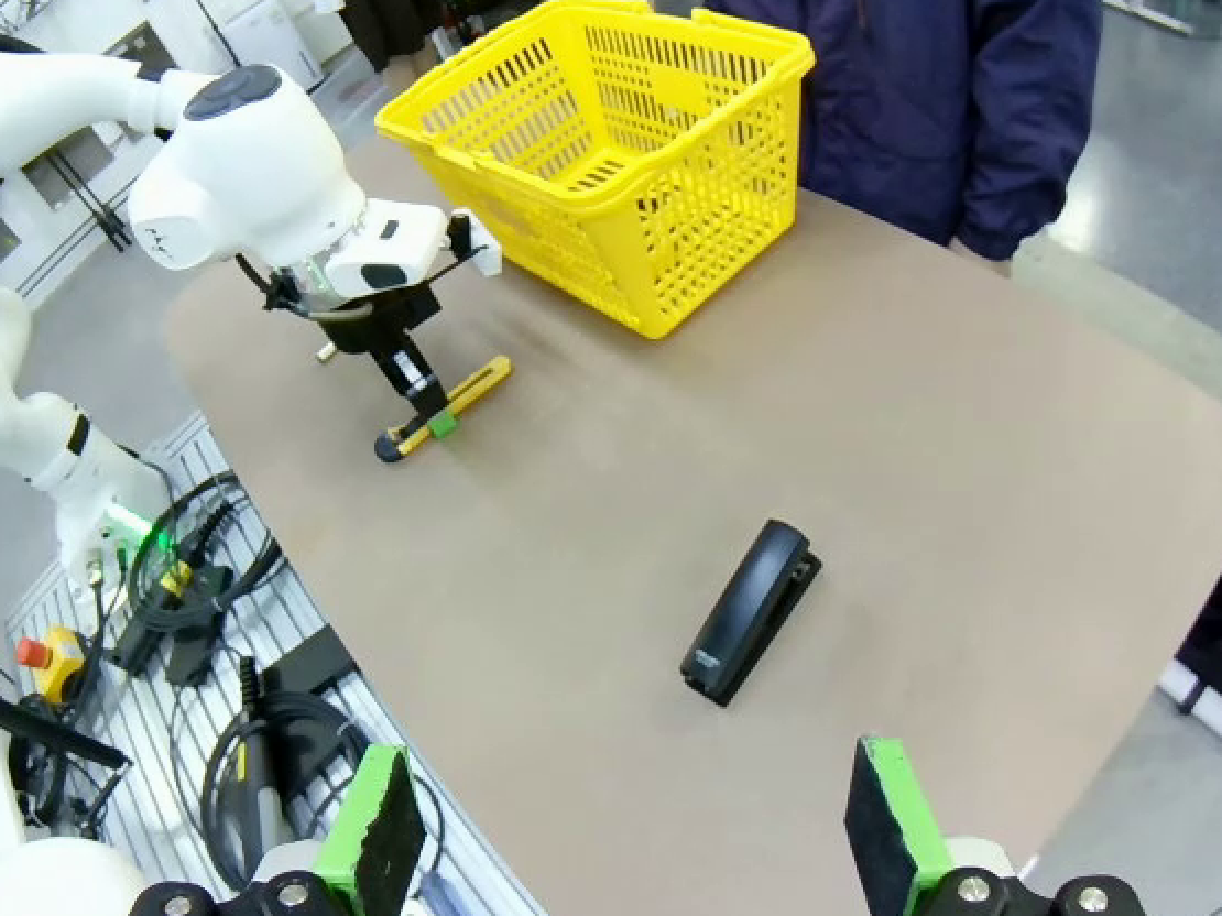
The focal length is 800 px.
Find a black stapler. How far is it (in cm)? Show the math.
Pixel: (780, 566)
Edges: (696, 690), (800, 535)
Size in pixels = sqrt((800 - 696)^2 + (690 - 535)^2) = 187 px
True size ≈ 11.6 cm
Distance from the camera = focal length * true size / size in pixels = 800 * 11.6 / 187 = 49.6 cm
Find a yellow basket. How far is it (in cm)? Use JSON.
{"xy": [617, 137], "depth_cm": 82.3}
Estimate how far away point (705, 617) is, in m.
0.537
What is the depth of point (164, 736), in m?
0.801
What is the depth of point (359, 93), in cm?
327.5
